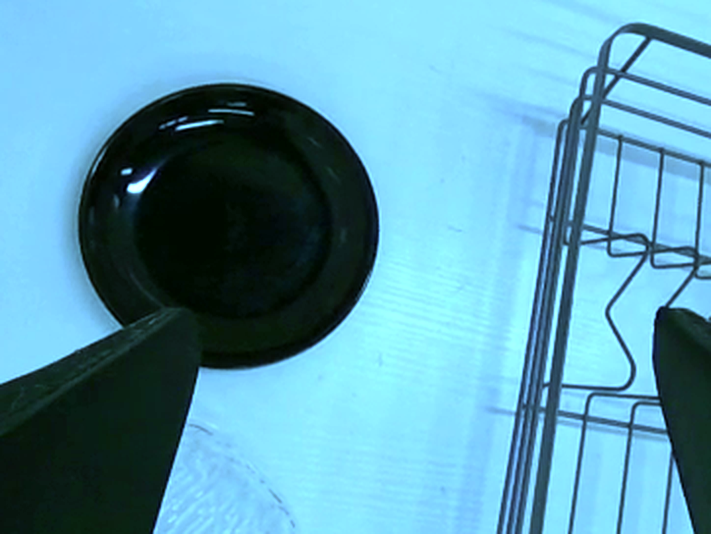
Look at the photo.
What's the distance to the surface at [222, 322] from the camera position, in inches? Approximately 16.0in.
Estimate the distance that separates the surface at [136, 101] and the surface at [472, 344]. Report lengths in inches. It comes to 8.9in.
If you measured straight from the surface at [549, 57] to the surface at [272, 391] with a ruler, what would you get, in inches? Looks like 10.5in.
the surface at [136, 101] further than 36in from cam Nope.
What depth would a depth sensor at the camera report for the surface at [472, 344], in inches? Its depth is about 17.3in.
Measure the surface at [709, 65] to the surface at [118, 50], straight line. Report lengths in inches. About 14.9in.
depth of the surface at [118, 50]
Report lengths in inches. That's 16.7in.
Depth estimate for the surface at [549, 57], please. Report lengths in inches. Depth: 18.8in.
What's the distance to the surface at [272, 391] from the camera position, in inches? Roughly 16.4in from the viewpoint.
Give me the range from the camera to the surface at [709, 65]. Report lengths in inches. Around 19.7in.
